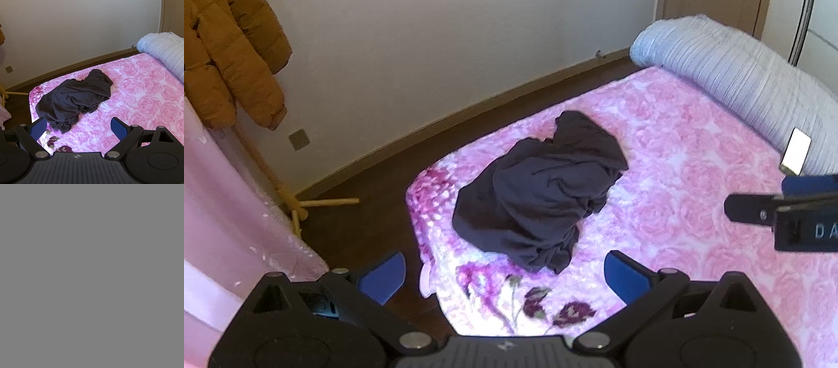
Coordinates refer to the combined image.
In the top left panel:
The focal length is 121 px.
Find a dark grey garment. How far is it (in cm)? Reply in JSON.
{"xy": [74, 96], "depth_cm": 50.4}
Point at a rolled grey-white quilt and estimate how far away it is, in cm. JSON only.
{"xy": [175, 55], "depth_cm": 56.5}
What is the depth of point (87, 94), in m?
0.507
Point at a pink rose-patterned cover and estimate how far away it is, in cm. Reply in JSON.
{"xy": [143, 95], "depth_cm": 56.1}
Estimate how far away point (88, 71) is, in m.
0.714
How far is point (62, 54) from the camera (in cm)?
151.3
